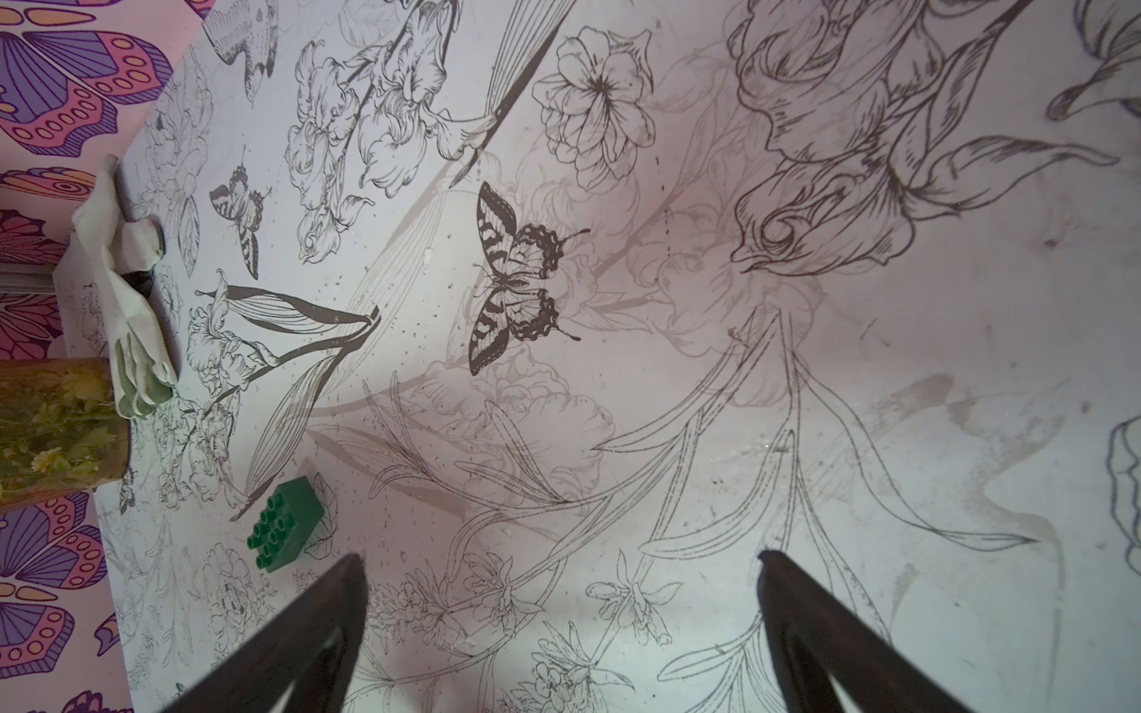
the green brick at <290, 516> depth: 278 mm
